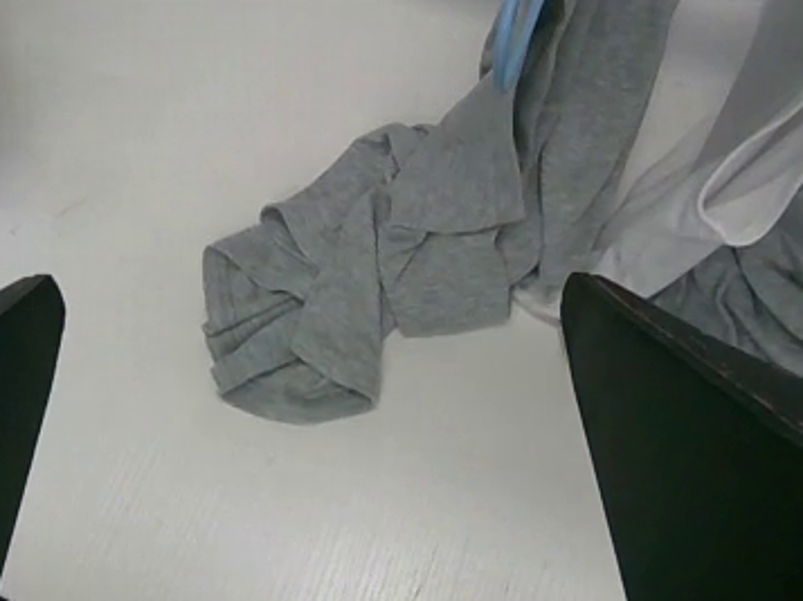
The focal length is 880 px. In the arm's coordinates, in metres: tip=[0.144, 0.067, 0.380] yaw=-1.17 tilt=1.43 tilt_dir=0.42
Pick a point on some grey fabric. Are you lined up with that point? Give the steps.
Grey fabric: pixel (414, 237)
Where the gripper would land if lowered vertically: (397, 585)
Gap right in the image: about 0.020 m
Gap up in the image: about 0.178 m
Image right, in the arm's axes = (cos(yaw), sin(yaw)) = (cos(-1.17), sin(-1.17)) = (0.390, -0.921)
Image up, in the arm's axes = (-sin(yaw), cos(yaw)) = (0.921, 0.390)
Move = gap right * image right + gap up * image up = 0.020 * (0.390, -0.921) + 0.178 * (0.921, 0.390) = (0.172, 0.051) m
New position = tip + move = (0.144, 0.067) + (0.172, 0.051) = (0.316, 0.118) m
Length of the move = sqrt(0.172^2 + 0.051^2) = 0.179 m
Lined up (within 0.02 m)? 0.179 >= 0.02, so no
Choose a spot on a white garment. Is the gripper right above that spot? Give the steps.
White garment: pixel (725, 183)
Where the gripper would land if lowered vertically: (397, 585)
Gap right in the image: about 0.147 m
Gap up in the image: about 0.128 m
Image right, in the arm's axes = (cos(yaw), sin(yaw)) = (cos(-1.17), sin(-1.17)) = (0.390, -0.921)
Image up, in the arm's axes = (-sin(yaw), cos(yaw)) = (0.921, 0.390)
Move = gap right * image right + gap up * image up = 0.147 * (0.390, -0.921) + 0.128 * (0.921, 0.390) = (0.175, -0.085) m
New position = tip + move = (0.144, 0.067) + (0.175, -0.085) = (0.319, -0.018) m
Length of the move = sqrt(0.175^2 + (-0.085)^2) = 0.195 m
Lined up (within 0.02 m)? 0.195 >= 0.02, so no
